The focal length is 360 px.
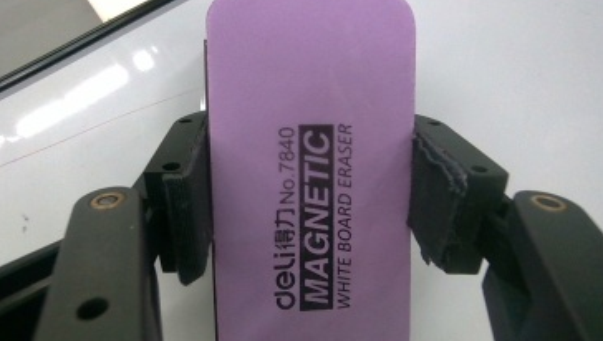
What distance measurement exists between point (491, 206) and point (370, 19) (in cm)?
5.8

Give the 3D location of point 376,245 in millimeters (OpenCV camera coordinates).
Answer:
(22, 22, 106)

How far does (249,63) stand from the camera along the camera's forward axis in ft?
0.32

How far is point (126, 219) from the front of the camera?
7.0cm

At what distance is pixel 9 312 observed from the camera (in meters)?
0.06

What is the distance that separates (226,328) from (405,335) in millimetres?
53

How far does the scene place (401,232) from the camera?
106mm

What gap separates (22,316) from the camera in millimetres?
64

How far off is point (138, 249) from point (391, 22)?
0.09 m

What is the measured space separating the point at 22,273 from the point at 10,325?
1.0cm

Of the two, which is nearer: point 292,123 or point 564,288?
point 564,288

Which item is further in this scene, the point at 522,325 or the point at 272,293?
the point at 272,293

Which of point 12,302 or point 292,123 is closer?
point 12,302

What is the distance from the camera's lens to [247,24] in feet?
0.32

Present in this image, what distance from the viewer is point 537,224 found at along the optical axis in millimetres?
71

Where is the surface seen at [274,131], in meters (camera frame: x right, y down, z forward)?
(-0.008, -0.011, 0.099)

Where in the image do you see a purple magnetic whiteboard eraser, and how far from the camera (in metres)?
(308, 181), 0.102 metres

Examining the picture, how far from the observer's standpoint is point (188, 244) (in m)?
0.08
